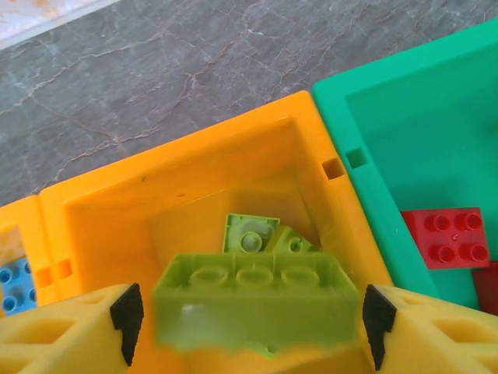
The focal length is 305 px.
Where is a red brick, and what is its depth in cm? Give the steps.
Position in the image: (448, 234)
Edges: (445, 209), (447, 268)
Span in the image = sqrt((447 - 445)**2 + (268 - 209)**2) = 59 px
True span ~ 3.1 cm
Depth = focal length * true span / span in the image = 305 * 3.1 / 59 = 16.0 cm
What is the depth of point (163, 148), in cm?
12.5
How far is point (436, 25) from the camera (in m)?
0.206
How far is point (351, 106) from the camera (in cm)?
13.0
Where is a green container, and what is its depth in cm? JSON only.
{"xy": [405, 78], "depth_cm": 12.4}
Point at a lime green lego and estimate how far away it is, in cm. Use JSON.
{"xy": [256, 301], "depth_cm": 9.6}
